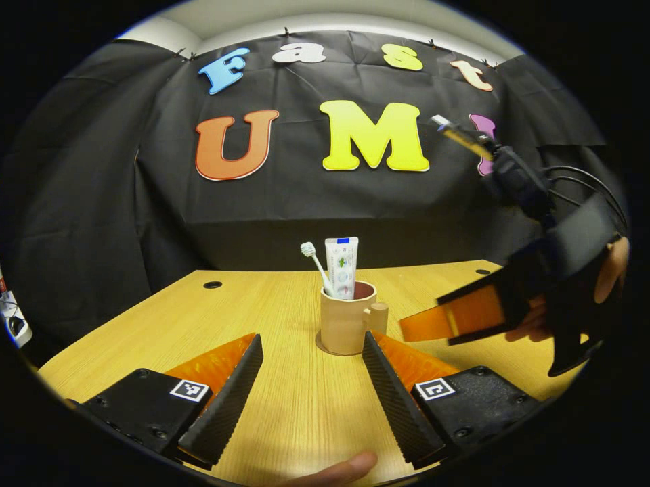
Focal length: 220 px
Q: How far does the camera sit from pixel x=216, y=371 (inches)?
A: About 3.3 inches
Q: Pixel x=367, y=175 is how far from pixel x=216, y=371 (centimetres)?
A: About 64.5 centimetres
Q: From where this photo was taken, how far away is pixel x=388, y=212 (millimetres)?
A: About 626 millimetres
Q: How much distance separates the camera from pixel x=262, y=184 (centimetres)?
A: About 59.4 centimetres
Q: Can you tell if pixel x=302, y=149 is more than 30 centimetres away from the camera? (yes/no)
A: Yes
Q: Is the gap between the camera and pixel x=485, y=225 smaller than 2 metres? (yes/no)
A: Yes
